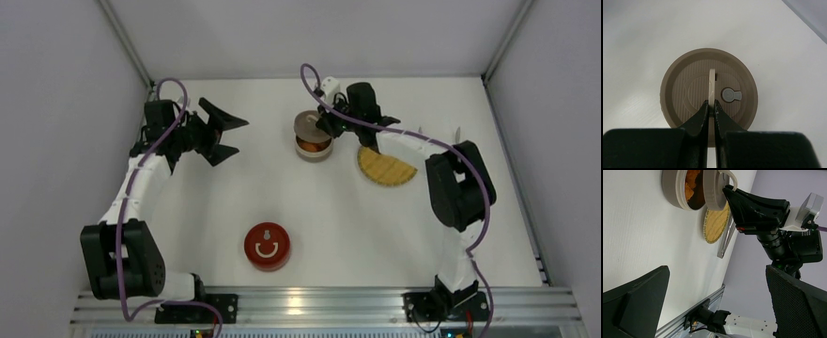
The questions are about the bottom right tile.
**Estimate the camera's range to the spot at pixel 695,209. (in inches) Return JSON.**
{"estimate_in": 14}

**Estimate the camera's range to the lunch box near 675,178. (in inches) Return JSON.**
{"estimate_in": 12}

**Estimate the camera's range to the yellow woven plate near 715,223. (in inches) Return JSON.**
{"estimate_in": 23}

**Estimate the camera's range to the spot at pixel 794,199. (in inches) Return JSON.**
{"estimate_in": 32}

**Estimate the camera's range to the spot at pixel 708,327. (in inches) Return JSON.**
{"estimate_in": 26}

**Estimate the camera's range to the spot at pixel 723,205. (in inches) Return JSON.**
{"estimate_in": 14}

